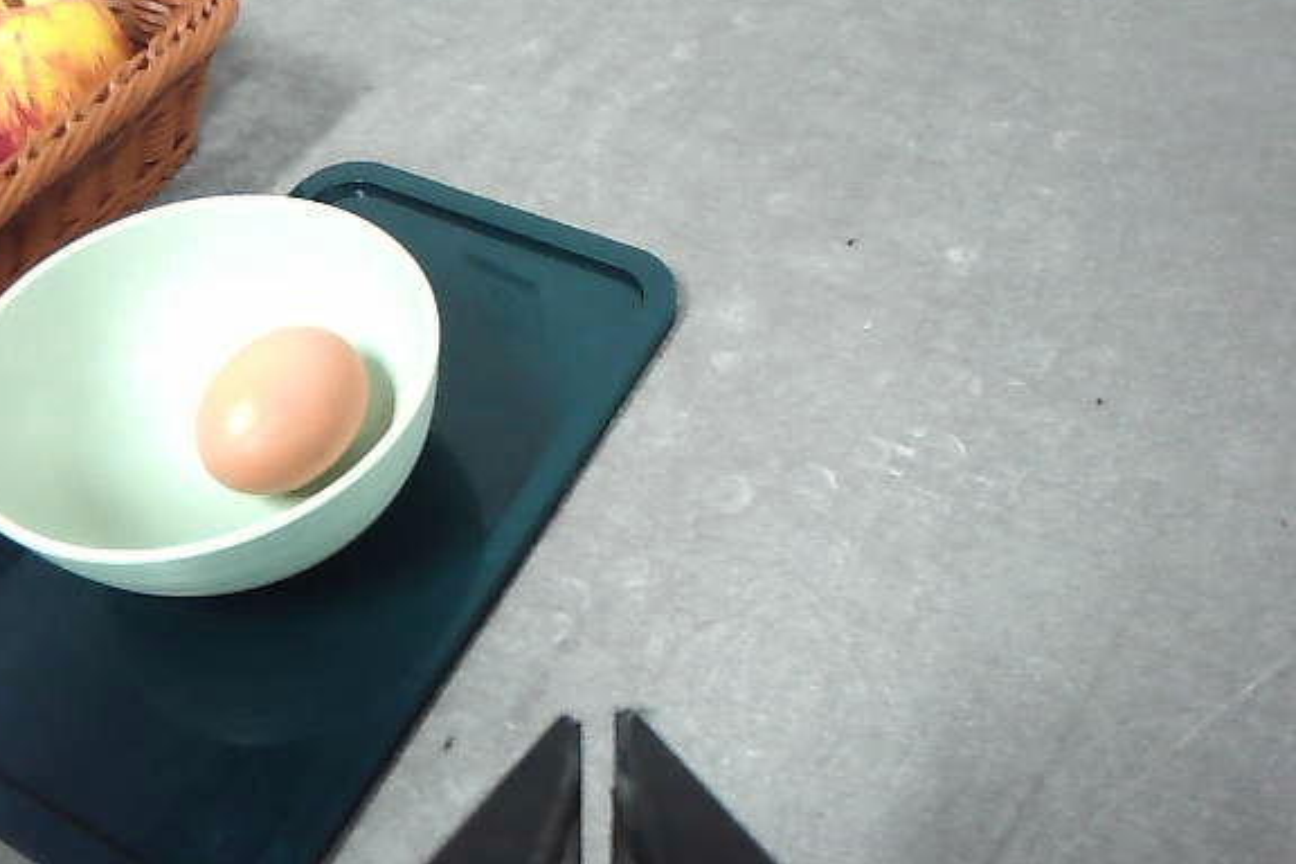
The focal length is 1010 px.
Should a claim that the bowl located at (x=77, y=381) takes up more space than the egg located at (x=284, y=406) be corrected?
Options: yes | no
no
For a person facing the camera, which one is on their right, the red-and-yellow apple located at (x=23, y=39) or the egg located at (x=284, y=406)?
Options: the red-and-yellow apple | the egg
the red-and-yellow apple
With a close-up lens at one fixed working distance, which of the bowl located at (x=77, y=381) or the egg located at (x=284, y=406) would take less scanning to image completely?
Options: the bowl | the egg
the egg
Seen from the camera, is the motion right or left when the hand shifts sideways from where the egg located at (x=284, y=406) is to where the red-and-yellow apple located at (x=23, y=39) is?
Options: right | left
left
